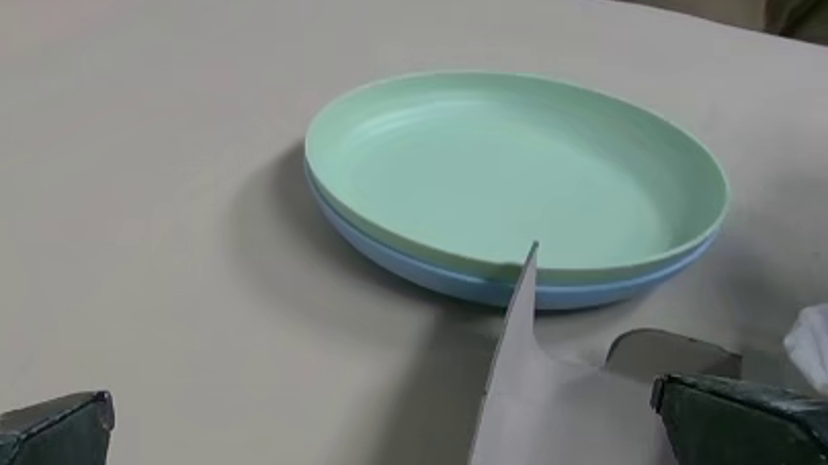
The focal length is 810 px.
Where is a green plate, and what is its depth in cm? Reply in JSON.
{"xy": [460, 168], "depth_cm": 39.6}
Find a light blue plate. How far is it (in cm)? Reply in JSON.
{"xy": [460, 285], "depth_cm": 31.3}
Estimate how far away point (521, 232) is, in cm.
35.7
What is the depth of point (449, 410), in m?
0.28
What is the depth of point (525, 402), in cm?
26.6
